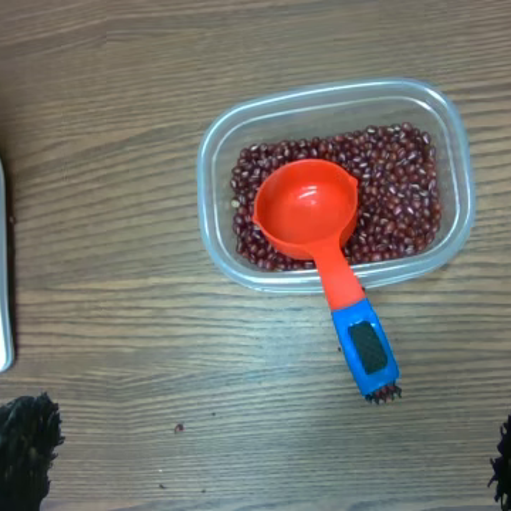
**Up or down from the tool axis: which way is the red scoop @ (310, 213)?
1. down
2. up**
1

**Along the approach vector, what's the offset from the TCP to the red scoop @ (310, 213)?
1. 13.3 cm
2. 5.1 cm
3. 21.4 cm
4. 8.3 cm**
3

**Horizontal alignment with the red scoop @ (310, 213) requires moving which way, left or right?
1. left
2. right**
2

